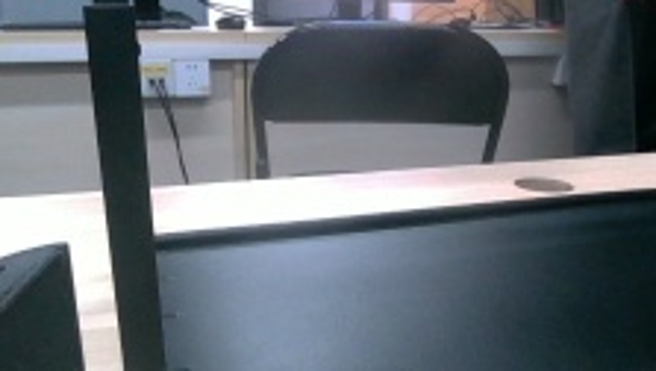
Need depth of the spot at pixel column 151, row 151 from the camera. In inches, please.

61.4 in.

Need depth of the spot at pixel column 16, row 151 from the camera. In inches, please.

57.1 in.

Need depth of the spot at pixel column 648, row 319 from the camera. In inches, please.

13.9 in.

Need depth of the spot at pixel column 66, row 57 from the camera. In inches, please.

56.3 in.

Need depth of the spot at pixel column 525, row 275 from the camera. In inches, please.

16.4 in.

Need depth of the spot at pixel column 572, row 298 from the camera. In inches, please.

14.9 in.

